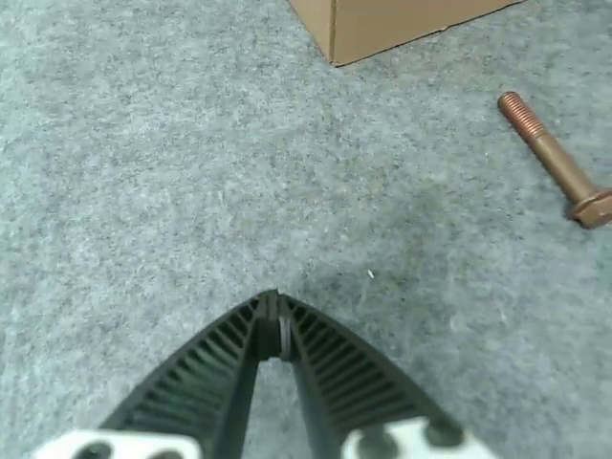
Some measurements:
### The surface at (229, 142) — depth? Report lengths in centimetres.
20.9 cm

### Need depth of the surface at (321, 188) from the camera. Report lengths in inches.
7.8 in

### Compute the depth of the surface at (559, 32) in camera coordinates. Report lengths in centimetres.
23.6 cm

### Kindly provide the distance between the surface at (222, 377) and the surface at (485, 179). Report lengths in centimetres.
15.7 cm

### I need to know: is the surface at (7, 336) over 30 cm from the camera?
no

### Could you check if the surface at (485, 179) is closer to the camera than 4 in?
no

